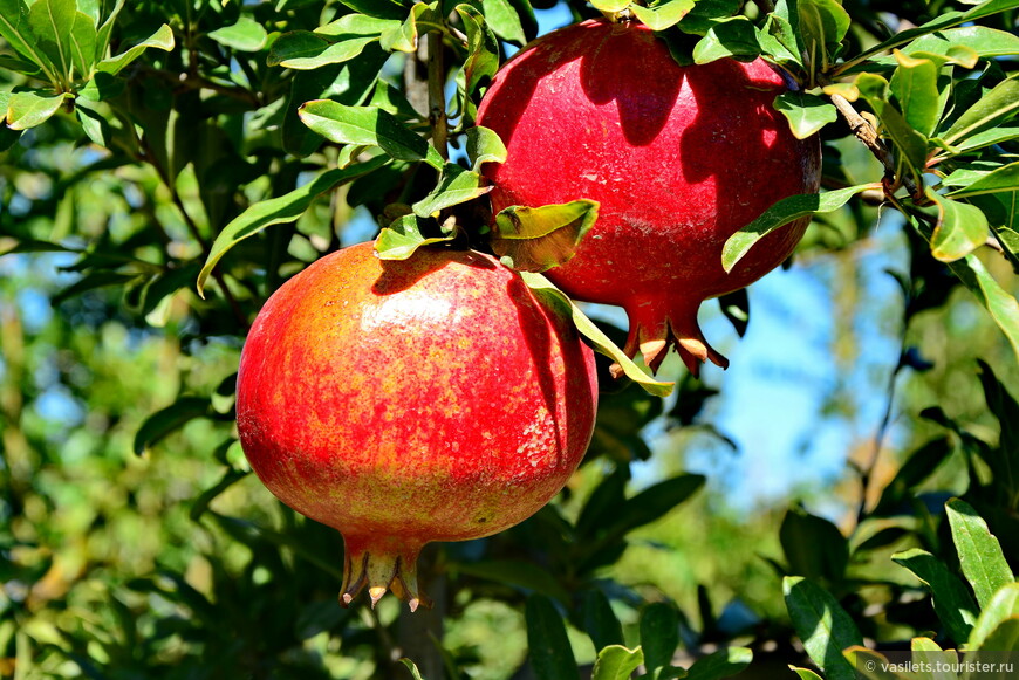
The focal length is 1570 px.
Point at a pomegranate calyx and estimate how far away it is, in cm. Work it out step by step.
Pixel: (382, 576)
Endpoints: (343, 570), (430, 600)
Size in pixels = sqrt((430 - 343)**2 + (600 - 570)**2) = 92 px
Real size ~ 2.5 cm
Distance from the camera = focal length * real size / size in pixels = 1570 * 2.5 / 92 = 42.7 cm
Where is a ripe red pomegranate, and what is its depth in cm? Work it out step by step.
Pixel: (412, 405)
Endpoints: (237, 412), (595, 395)
Size in pixels = sqrt((595 - 237)**2 + (412 - 395)**2) = 358 px
Real size ~ 8.9 cm
Distance from the camera = focal length * real size / size in pixels = 1570 * 8.9 / 358 = 39.0 cm
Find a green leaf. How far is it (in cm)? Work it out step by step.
Pixel: (279, 211)
Endpoints: (199, 272), (384, 157)
Size in pixels = sqrt((384 - 199)**2 + (272 - 157)**2) = 218 px
Real size ~ 6.0 cm
Distance from the camera = focal length * real size / size in pixels = 1570 * 6.0 / 218 = 43.2 cm
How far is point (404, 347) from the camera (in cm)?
38.4
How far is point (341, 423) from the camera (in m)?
0.381
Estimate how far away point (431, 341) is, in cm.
38.5
